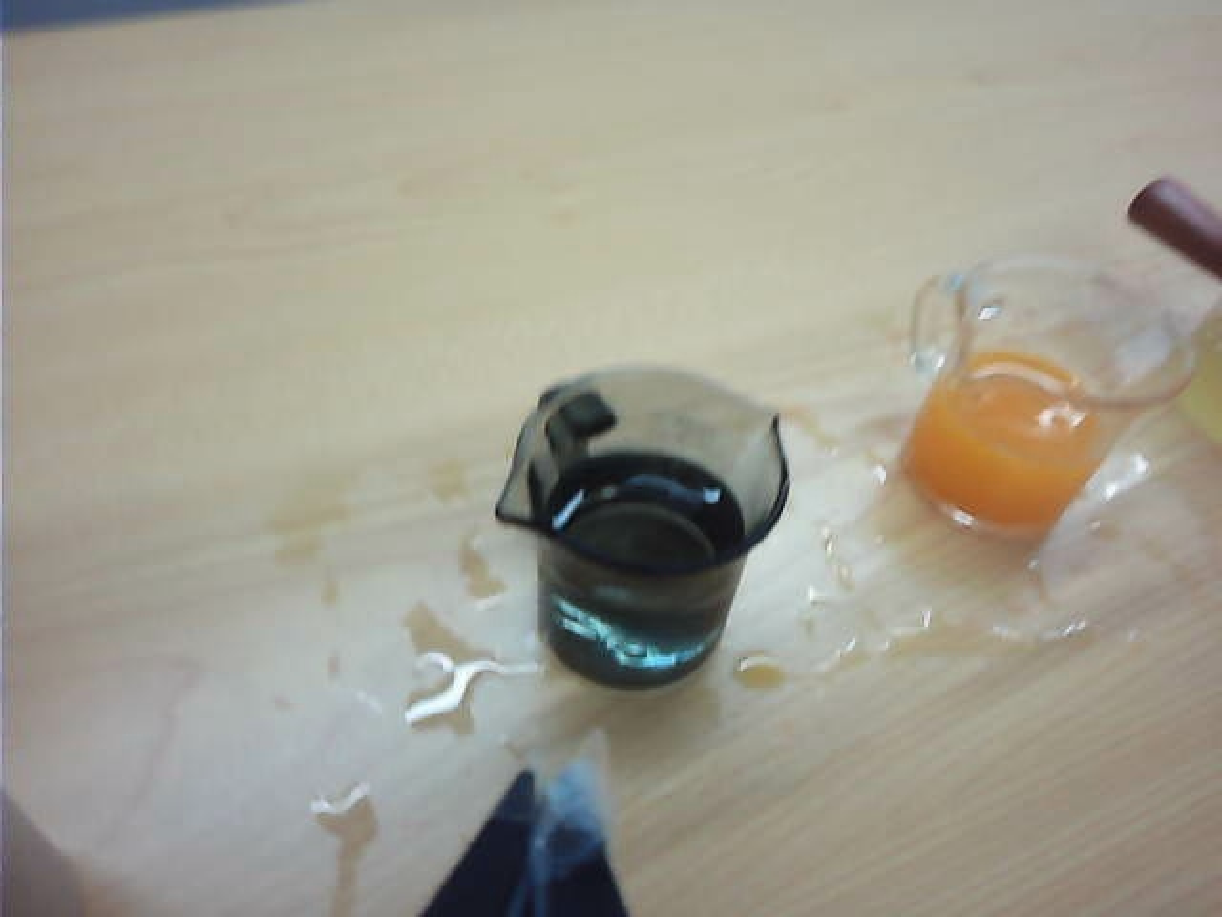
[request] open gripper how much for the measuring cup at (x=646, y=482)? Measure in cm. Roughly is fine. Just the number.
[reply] 6
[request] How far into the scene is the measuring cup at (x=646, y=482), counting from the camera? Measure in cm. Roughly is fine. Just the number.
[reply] 22
